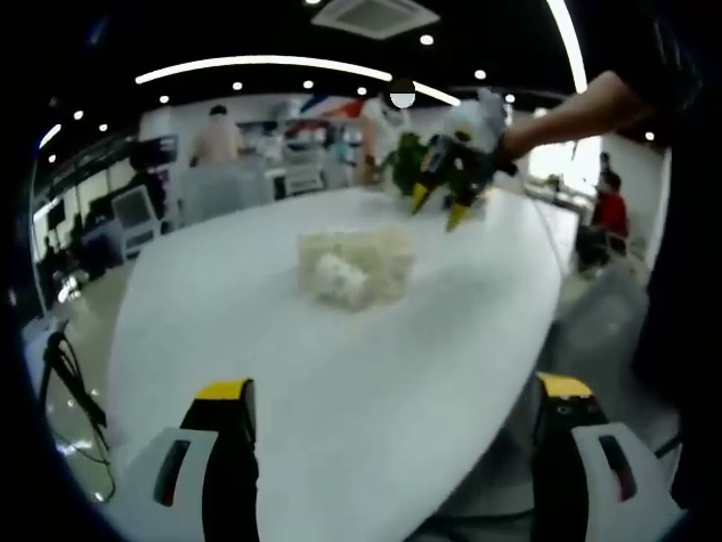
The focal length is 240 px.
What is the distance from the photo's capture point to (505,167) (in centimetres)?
28.7

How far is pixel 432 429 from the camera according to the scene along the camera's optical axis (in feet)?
0.672

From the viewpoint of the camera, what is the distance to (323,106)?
4.654 m

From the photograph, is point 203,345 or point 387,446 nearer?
point 387,446

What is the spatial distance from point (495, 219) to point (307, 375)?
0.948 m

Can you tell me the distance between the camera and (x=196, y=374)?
0.842 feet

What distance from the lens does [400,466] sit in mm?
172

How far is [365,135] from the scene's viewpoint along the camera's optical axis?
147.2 centimetres

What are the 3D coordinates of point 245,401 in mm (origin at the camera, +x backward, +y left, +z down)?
(-84, 50, 54)

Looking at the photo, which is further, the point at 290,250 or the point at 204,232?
the point at 204,232

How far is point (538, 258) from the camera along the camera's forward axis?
1.849 feet

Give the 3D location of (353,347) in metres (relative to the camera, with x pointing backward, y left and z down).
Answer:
(-0.317, 0.012, 0.103)

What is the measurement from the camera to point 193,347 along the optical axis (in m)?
0.300

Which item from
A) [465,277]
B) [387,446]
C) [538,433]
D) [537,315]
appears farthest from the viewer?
[465,277]

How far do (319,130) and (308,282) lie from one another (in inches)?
215.79

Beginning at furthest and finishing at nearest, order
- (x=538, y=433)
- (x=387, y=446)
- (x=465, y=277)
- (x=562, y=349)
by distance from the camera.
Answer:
(x=465, y=277) → (x=562, y=349) → (x=387, y=446) → (x=538, y=433)

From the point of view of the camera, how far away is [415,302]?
40.4 centimetres

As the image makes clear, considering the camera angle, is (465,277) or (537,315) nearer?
(537,315)

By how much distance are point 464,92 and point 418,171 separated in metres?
5.522

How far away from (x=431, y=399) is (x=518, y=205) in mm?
1412

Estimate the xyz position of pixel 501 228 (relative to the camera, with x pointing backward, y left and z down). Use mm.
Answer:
(-781, -514, -160)

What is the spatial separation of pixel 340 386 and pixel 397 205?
0.885m

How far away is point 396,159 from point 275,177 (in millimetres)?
2304
